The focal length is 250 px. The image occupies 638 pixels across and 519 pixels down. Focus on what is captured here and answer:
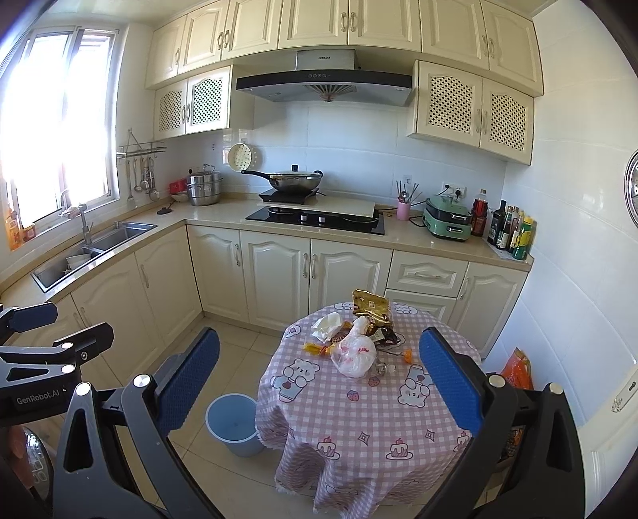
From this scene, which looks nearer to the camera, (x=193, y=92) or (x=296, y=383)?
(x=296, y=383)

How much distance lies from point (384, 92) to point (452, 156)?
66.7cm

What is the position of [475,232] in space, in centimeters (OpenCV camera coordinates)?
(97.9, -17.0, 129.9)

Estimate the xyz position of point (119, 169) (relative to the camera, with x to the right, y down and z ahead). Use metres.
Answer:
(-1.383, -0.627, 1.199)

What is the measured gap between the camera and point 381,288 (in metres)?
1.237

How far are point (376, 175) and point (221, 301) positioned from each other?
134.4 cm

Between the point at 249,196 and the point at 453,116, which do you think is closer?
the point at 453,116

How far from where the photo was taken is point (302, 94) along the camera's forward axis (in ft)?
4.219

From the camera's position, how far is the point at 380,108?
1.344m

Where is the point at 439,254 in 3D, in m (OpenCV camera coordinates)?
(0.582, -0.026, 1.084)

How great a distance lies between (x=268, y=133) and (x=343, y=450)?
5.907ft

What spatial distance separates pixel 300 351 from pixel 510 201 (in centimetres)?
156.7

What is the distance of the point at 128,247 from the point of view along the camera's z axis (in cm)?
93.1

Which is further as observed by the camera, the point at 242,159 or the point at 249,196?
the point at 249,196

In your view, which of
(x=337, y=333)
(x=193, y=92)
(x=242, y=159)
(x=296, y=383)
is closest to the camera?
(x=296, y=383)

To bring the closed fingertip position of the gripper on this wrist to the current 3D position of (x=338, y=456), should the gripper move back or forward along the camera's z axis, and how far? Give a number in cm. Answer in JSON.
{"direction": "forward", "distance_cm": 22.2}

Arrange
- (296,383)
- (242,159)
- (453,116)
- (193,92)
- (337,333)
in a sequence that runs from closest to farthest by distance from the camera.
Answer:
(296,383)
(337,333)
(453,116)
(193,92)
(242,159)

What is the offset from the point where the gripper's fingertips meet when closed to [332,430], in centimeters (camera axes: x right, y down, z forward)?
(2.6, 30.5, 27.4)

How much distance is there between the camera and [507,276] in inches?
40.48

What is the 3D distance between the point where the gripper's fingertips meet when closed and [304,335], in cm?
56.6

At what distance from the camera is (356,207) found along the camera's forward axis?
4.425 feet

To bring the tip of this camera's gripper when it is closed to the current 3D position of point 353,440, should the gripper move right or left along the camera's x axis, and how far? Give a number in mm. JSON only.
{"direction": "right", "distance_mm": 68}

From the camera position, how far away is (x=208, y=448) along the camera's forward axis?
816 millimetres

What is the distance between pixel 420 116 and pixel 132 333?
189.9 centimetres

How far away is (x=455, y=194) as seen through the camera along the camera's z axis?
1.442 m

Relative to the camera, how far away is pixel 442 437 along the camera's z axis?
0.363 meters

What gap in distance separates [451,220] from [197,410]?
1.654 meters
